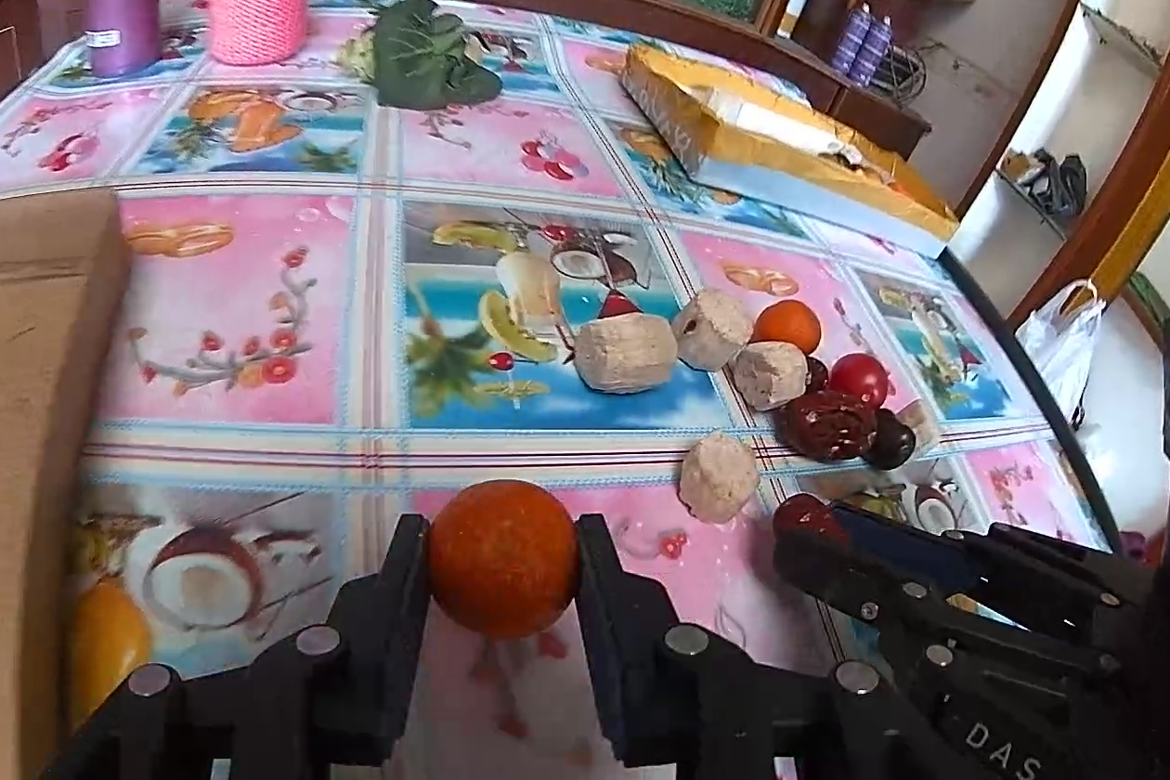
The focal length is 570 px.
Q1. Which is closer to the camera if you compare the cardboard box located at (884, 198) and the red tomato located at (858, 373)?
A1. The red tomato

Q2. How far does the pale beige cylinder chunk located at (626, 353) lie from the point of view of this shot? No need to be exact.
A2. Approximately 8 inches

